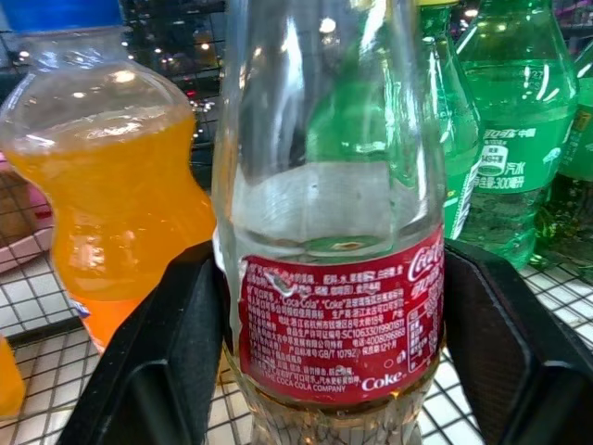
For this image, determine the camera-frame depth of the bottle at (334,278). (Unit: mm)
66 millimeters
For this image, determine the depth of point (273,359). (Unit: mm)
74 millimeters
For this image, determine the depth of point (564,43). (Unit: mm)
161 millimeters
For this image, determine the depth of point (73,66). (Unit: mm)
104 millimeters
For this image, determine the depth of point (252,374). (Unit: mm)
79 millimeters
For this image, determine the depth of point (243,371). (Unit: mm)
81 millimeters
